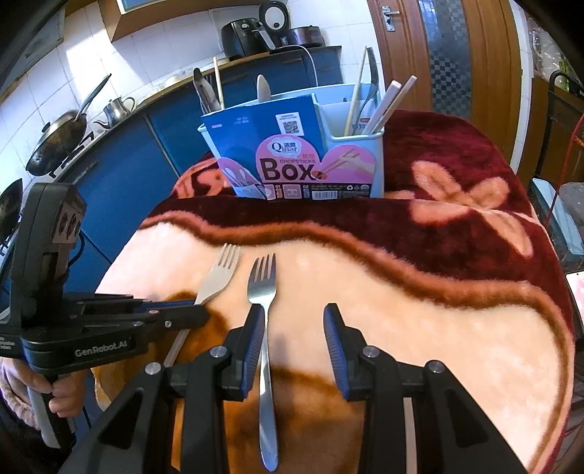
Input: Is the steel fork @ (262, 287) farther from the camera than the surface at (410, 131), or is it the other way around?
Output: Comparing how far the steel fork @ (262, 287) and the surface at (410, 131) are from the camera, the farther is the surface at (410, 131).
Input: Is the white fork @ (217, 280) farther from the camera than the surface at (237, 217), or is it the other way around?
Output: Comparing how far the white fork @ (217, 280) and the surface at (237, 217) are from the camera, the farther is the surface at (237, 217).
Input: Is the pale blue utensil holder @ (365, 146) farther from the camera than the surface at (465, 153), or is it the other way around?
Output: Comparing how far the pale blue utensil holder @ (365, 146) and the surface at (465, 153) are from the camera, the farther is the surface at (465, 153).
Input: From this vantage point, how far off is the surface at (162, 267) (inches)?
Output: The surface at (162, 267) has a depth from the camera of 9.1 in.
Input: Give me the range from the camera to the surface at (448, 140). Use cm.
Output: The surface at (448, 140) appears at a camera distance of 25.4 cm.
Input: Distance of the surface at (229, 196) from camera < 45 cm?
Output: yes
